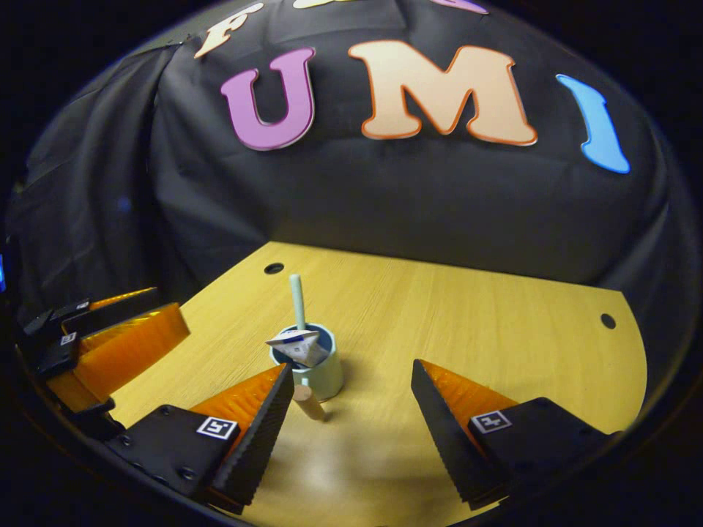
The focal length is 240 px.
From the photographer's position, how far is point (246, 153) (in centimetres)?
49.8

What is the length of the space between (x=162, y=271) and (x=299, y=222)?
63.3cm

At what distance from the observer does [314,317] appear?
439 millimetres

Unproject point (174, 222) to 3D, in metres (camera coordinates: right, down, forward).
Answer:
(-0.578, -0.156, 0.599)

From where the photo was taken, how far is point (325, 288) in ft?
1.72

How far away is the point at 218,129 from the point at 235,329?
0.56 metres

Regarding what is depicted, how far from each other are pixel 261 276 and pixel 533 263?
2.283 ft

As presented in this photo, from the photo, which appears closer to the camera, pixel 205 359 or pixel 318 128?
pixel 205 359

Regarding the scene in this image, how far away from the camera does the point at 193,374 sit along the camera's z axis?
0.30 m

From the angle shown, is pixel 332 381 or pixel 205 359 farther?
pixel 205 359

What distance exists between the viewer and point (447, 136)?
0.38 metres

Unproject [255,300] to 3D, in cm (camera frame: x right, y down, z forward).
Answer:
(-21.7, 9.4, 49.6)

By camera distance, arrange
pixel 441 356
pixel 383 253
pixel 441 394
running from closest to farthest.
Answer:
pixel 441 394 < pixel 441 356 < pixel 383 253

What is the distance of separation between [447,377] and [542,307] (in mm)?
440

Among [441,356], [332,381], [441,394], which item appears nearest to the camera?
[441,394]

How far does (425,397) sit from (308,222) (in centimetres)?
58.9

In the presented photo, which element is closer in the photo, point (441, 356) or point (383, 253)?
point (441, 356)

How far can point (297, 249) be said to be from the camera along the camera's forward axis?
72.0 centimetres

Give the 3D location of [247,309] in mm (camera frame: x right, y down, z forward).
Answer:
(-226, 112, 470)

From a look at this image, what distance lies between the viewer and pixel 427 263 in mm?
576

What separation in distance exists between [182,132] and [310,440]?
31.71 inches

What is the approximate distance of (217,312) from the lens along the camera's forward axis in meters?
0.46

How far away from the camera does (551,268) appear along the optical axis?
0.42 metres
